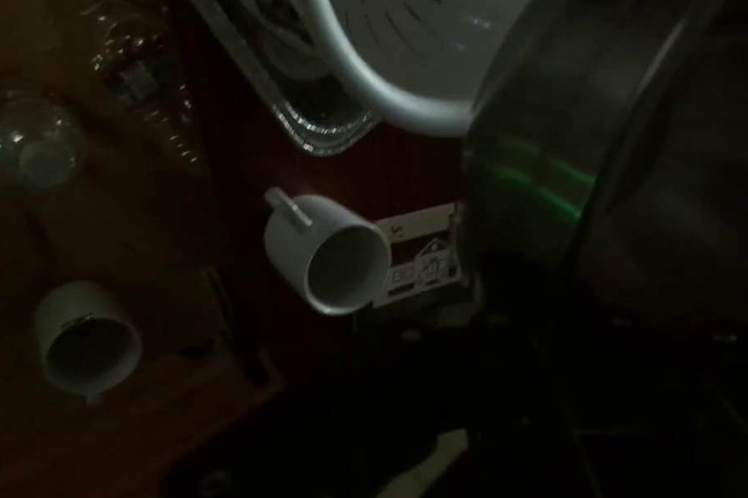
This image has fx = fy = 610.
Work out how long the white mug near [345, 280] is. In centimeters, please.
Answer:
11.5cm
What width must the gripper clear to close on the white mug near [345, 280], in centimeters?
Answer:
7.8cm
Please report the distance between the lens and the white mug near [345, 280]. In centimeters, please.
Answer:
54.8cm
